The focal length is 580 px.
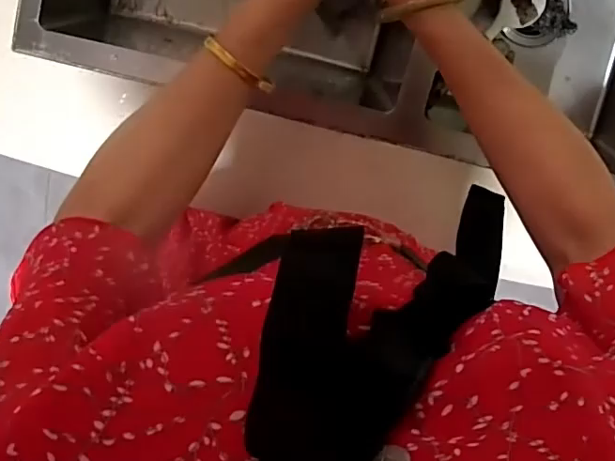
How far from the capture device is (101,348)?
209mm

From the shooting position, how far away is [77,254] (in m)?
0.292

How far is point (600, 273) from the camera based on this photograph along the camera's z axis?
28.8cm

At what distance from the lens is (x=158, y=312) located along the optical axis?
0.235m

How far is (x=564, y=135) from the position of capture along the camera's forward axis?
32.9 centimetres

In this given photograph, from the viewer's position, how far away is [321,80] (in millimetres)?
701

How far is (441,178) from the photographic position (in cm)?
55.4

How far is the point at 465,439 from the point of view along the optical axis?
0.651ft
